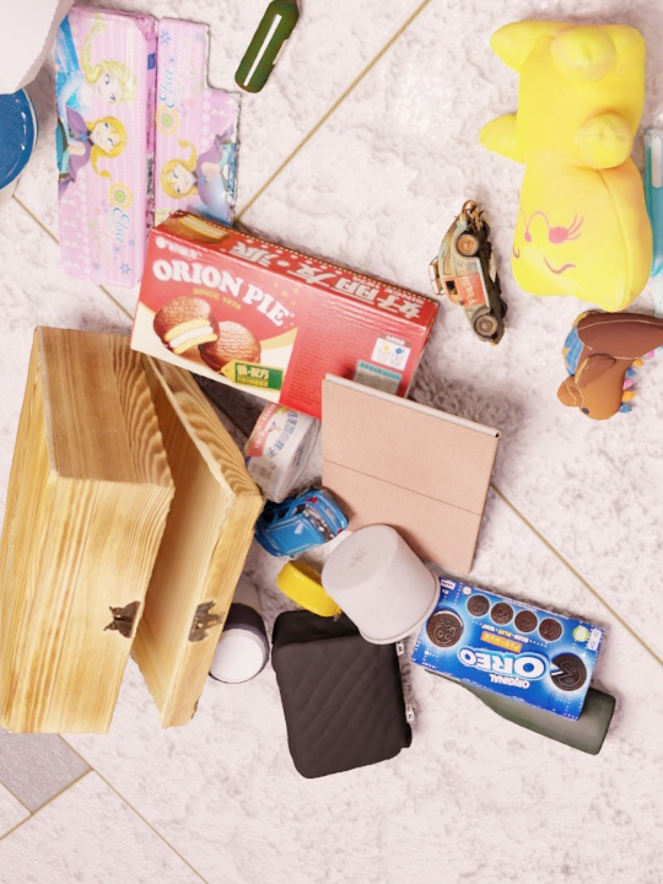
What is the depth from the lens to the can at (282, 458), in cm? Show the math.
Edge pixels: (277, 404), (277, 502)
True size across the view ~ 8.5 cm
Size in pixels = 502 - 404 = 98 px
Focal length ~ 1130 px
Distance = focal length * true size / size in pixels = 1130 * 8.5 / 98 = 98.0 cm
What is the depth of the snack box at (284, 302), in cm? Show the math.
Edge pixels: (142, 275), (415, 370)
True size across the view ~ 23.8 cm
Size in pixels = sqrt((415 - 142)**2 + (370 - 275)**2) = 289 px
Distance = focal length * true size / size in pixels = 1130 * 23.8 / 289 = 93.1 cm
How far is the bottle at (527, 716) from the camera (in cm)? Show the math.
Edge pixels: (458, 682), (606, 737)
True size across the view ~ 14.1 cm
Size in pixels = sqrt((606 - 458)**2 + (737 - 682)**2) = 158 px
Distance = focal length * true size / size in pixels = 1130 * 14.1 / 158 = 100.8 cm
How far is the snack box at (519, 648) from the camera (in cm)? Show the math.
Edge pixels: (419, 630), (591, 689)
True size across the view ~ 15.8 cm
Size in pixels = sqrt((591 - 419)**2 + (689 - 630)**2) = 182 px
Distance = focal length * true size / size in pixels = 1130 * 15.8 / 182 = 98.1 cm
